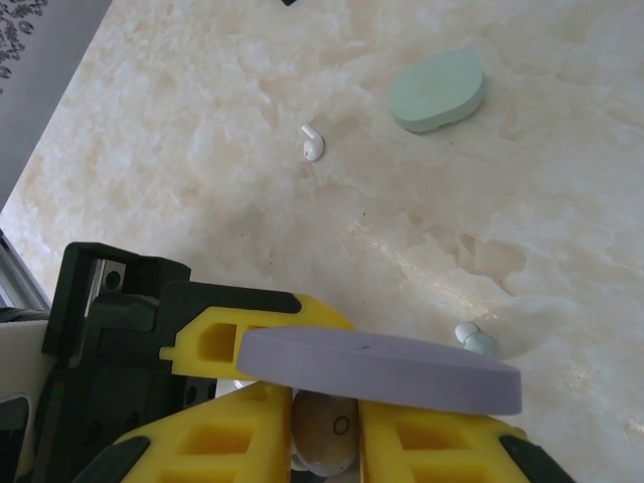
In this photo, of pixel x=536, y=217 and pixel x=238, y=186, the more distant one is pixel x=238, y=186.
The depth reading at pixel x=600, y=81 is 23 cm.
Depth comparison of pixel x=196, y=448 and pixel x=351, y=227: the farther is pixel x=351, y=227.
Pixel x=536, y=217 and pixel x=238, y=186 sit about 22 cm from each other.
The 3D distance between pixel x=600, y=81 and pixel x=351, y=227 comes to 17 cm.
